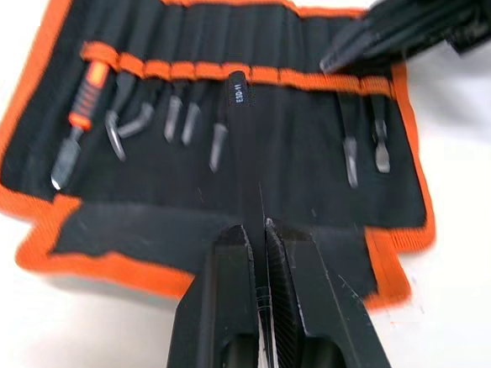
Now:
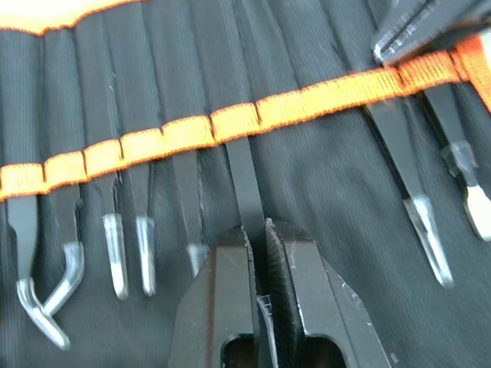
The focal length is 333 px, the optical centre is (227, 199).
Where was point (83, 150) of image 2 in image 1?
[171, 62]
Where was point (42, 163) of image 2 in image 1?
[144, 61]
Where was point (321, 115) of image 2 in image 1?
[312, 89]
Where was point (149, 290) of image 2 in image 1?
[185, 141]
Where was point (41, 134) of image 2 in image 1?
[150, 47]
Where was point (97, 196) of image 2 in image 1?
[171, 89]
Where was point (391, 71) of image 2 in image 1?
[356, 80]
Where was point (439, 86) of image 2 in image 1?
[379, 94]
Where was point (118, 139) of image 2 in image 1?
[194, 62]
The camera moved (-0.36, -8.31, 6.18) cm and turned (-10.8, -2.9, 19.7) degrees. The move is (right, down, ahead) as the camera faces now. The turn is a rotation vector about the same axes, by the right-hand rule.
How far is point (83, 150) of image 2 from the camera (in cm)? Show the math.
Same point in image 1: (171, 62)
Lens distortion: small
With the camera's turn undone = (171, 62) rotated by (10.8, 2.9, -19.7) degrees = (126, 12)
Disparity in y = 12 - 150 = -138 px
Pixels from centre = 12 - 199 = -187 px
Depth = (focal length * move down - pixels from centre * move ahead) / disparity = (333 * (-8.31) - (-187) * 6.18) / (-138) = (-2767.23 - (-1155.66)) / (-138) = -1611.57 / (-138) = 11.7 cm
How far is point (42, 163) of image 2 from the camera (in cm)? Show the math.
Same point in image 1: (144, 61)
Lens distortion: small
With the camera's turn undone = (144, 61) rotated by (10.8, 2.9, -19.7) degrees = (99, 22)
Disparity in y = 22 - 163 = -141 px
Pixels from centre = 22 - 199 = -177 px
Depth = (focal length * move down - pixels from centre * move ahead) / disparity = (333 * (-8.31) - (-177) * 6.18) / (-141) = (-2767.23 - (-1093.86)) / (-141) = -1673.37 / (-141) = 11.9 cm
